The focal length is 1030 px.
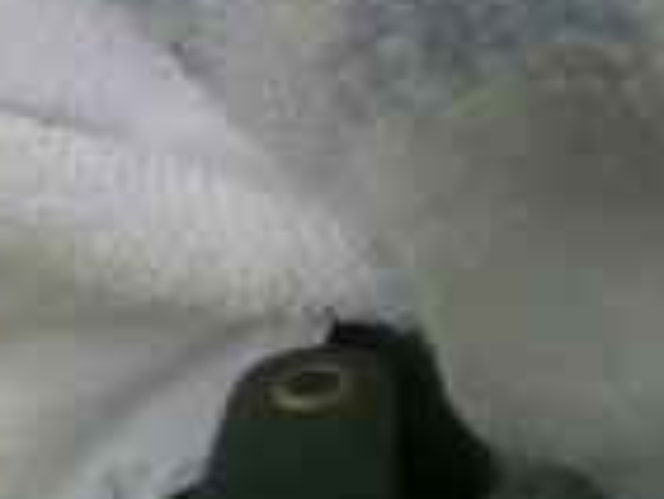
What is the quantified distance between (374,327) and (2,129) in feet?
0.111

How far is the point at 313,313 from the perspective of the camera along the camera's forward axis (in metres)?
0.085

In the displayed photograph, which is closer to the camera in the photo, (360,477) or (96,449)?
(360,477)

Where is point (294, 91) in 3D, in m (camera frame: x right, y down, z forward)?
(-0.003, -0.011, 0.076)

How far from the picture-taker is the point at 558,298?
61 mm

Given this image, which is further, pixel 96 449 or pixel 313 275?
pixel 96 449

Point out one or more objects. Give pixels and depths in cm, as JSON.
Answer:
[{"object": "towel", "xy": [539, 63], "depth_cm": 5.5}]

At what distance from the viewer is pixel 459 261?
0.064 meters

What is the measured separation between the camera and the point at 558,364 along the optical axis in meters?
0.062

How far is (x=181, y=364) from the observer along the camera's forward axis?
0.327 ft

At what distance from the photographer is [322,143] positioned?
0.252ft

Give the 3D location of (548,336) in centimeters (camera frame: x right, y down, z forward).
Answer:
(1.3, 0.5, 6.2)

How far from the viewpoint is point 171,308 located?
0.299 ft

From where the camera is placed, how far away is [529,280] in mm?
61
